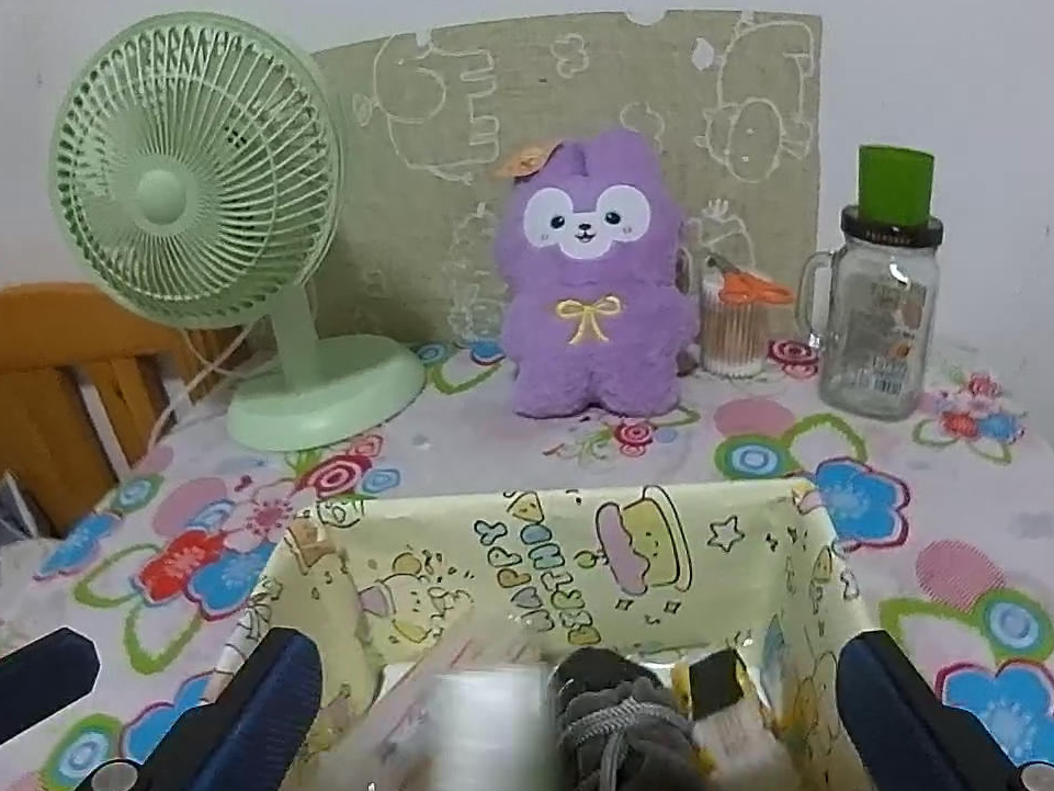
- If the photo is flipped horizontally, on which side of the green desk fan would the purple plush toy appear: left or right?
A: left B: right
- A
- Would shifting the purple plush toy to the left, in the camera's view, reduce its clearance from the green desk fan?
A: no B: yes
- B
- Which has less clearance from the photo's bottom edge, the purple plush toy or the green desk fan?
A: the purple plush toy B: the green desk fan
- A
